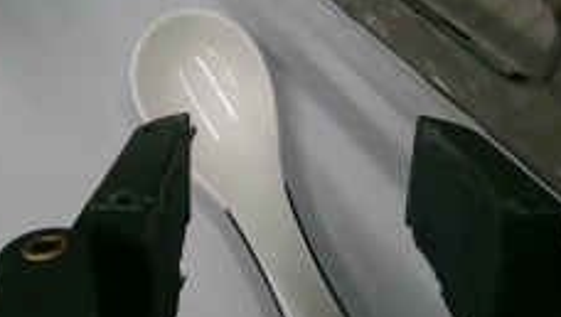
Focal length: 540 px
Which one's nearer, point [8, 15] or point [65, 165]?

point [65, 165]

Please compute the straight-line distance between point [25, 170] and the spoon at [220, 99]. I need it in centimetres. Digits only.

7.3

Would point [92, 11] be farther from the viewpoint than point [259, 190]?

yes

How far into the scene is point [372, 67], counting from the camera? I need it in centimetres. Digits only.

17.7

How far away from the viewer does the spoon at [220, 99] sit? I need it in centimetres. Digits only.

17.5

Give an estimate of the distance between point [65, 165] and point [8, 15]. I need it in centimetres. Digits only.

8.5

